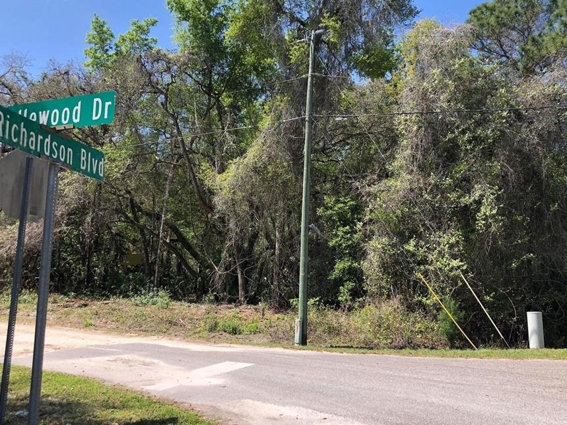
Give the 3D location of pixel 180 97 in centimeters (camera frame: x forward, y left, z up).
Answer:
(2126, 494, 551)

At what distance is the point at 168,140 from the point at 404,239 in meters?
11.4

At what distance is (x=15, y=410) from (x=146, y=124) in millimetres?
17473

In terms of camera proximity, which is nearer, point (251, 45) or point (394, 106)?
point (394, 106)

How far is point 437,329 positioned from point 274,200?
25.7 feet

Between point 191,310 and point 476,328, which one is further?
point 191,310

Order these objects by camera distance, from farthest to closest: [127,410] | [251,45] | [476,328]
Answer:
[251,45]
[476,328]
[127,410]

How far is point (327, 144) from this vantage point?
18.9 metres

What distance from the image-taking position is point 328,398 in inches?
252

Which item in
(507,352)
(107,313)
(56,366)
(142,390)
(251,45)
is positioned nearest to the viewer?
(142,390)

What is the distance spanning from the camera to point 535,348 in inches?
471

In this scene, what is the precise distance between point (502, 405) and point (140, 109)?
19.0m

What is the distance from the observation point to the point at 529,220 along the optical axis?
13.6 m

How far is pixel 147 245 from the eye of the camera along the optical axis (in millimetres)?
25013

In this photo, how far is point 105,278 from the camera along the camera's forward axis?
23.7m

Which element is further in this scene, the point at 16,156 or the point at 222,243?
the point at 222,243

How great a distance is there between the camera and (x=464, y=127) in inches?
558

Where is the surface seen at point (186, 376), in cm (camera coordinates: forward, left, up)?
(785, 173, -292)

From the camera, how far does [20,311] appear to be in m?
16.3

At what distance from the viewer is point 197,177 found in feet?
71.3

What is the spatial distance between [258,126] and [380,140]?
5062 mm

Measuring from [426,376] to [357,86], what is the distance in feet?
44.5

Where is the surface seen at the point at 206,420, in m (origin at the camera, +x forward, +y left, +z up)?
(5.34, 0.94, -2.52)
